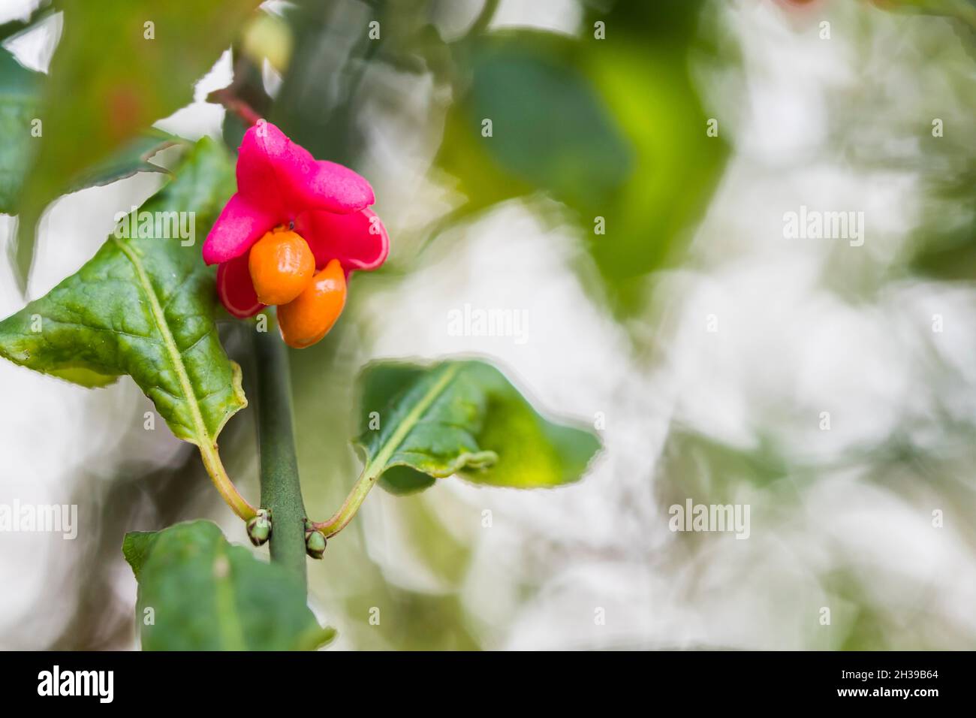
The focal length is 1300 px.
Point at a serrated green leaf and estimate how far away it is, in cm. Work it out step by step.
Pixel: (462, 429)
Edges: (360, 409), (594, 454)
Size in pixels = sqrt((594 - 360)^2 + (454 - 409)^2) = 238 px
Physical size ≈ 2.1 cm
Depth = focal length * physical size / size in pixels = 1300 * 2.1 / 238 = 11.5 cm
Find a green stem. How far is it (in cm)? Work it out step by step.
Pixel: (279, 455)
Edges: (269, 322), (302, 584)
Size in pixels = sqrt((302 - 269)^2 + (584 - 322)^2) = 264 px
Physical size ≈ 2.1 cm
Depth = focal length * physical size / size in pixels = 1300 * 2.1 / 264 = 10.3 cm
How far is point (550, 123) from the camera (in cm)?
13.9
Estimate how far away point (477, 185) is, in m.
0.153
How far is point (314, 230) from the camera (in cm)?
10.7
